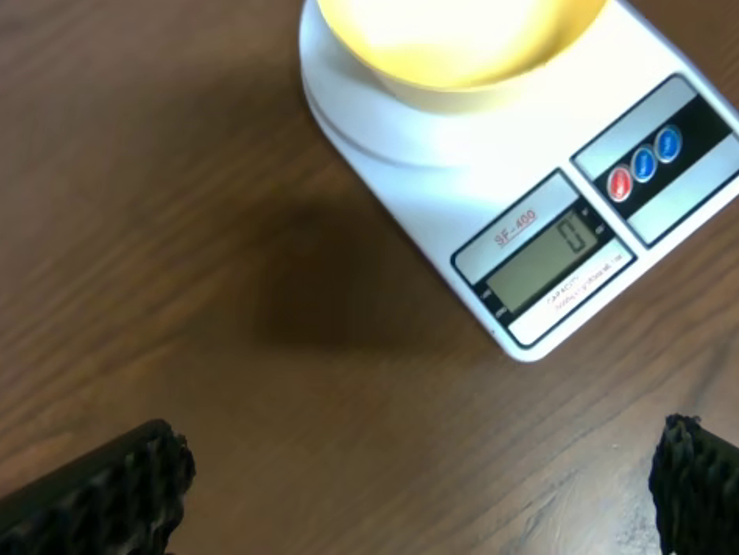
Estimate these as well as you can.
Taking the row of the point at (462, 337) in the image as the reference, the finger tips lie below it.
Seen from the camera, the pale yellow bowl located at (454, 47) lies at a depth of 23.0 centimeters.
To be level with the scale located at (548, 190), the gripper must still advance 15.6 centimeters.
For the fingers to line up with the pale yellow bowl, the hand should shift 1.4 centimeters right.
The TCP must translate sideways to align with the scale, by 5.7 centimeters right.
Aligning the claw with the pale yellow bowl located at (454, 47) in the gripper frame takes 1.4 centimeters right and 6.4 centimeters up.
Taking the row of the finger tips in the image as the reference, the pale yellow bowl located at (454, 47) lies above it.
